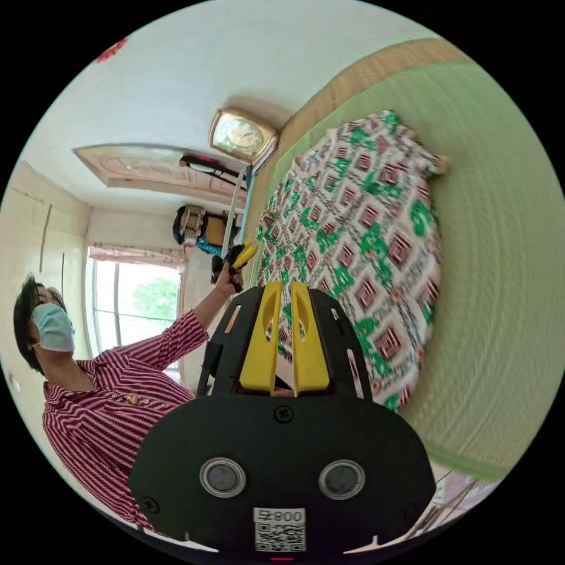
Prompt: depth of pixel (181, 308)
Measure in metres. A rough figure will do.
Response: Pixel (181, 308) appears at a camera distance of 3.00 m.

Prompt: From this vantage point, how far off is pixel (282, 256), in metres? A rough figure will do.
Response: From the look of it, pixel (282, 256) is 0.60 m from the camera.

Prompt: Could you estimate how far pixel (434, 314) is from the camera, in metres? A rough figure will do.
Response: From the look of it, pixel (434, 314) is 0.19 m from the camera.

